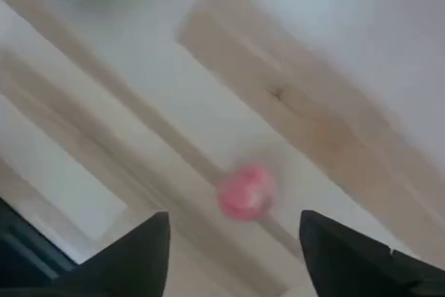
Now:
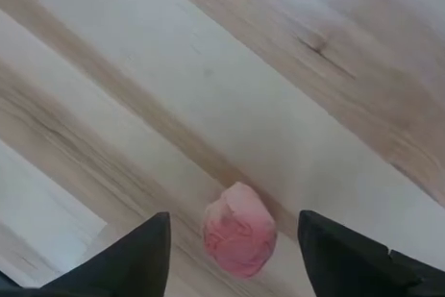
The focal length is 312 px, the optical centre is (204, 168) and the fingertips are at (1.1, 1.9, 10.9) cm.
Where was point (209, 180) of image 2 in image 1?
[203, 183]
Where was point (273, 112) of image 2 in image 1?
[247, 135]
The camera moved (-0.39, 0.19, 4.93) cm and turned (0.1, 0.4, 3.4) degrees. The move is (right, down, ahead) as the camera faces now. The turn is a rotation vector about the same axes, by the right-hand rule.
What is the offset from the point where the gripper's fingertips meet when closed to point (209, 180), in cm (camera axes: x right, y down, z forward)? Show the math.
Match in image 1: (203, 183)
Lens distortion: small
Without the rotation = (203, 183) rotated by (-0.1, -0.4, -3.4) degrees = (202, 184)
Shift in x = 202 - 209 = -7 px, too small to triangulate
Depth ≈ 11.6 cm
Right of the camera = (x - centre x) · depth / focal length = (209 - 204) · 11.6 / 312 = 0.2 cm
Down from the camera = (y - centre y) · depth / focal length = (180 - 168) · 11.6 / 312 = 0.4 cm
Offset = (right, down, depth) - fingertips = (0.2, 0.4, 11.6) - (1.1, 1.9, 10.9) = (-0.9, -1.5, 0.7) cm
Is that point where the fingertips would close? maybe
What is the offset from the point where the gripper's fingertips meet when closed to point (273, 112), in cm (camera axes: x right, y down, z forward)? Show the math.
Match in image 1: (247, 135)
Lens distortion: small
Without the rotation = (247, 135) rotated by (-0.1, -0.4, -3.4) degrees = (243, 133)
Shift in x = 243 - 273 = -30 px
Pixels from centre = 243 - 204 = 39 px
Depth = (focal length · move right - pixels from centre · move ahead) / shift = (312 · (-0.39) - 39 · 4.93) / (-30) = (-121.68 - 192.27) / (-30) = -313.95 / (-30) = 10.5 cm
Right of the camera = (x - centre x) · depth / focal length = (273 - 204) · 10.5 / 312 = 2.3 cm
Down from the camera = (y - centre y) · depth / focal length = (112 - 168) · 10.5 / 312 = -1.9 cm
Offset = (right, down, depth) - fingertips = (2.3, -1.9, 10.5) - (1.1, 1.9, 10.9) = (1.2, -3.8, -0.4) cm
Is that point where the fingertips would close? no
